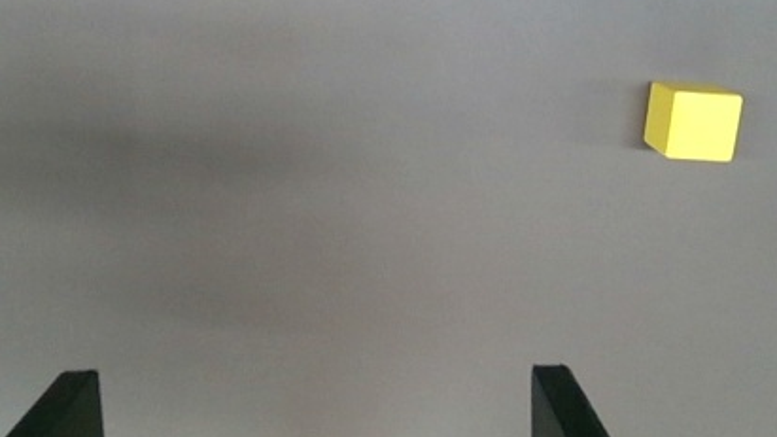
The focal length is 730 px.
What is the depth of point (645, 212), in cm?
59.4
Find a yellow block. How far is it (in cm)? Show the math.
Position in the image: (690, 116)
Edges: (688, 160), (697, 83)
Apparent size = sqrt((697 - 688)**2 + (160 - 83)**2) = 78 px
True size ~ 5.7 cm
Depth = focal length * true size / apparent size = 730 * 5.7 / 78 = 53.3 cm
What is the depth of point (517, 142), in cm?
58.3
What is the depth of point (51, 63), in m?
0.576
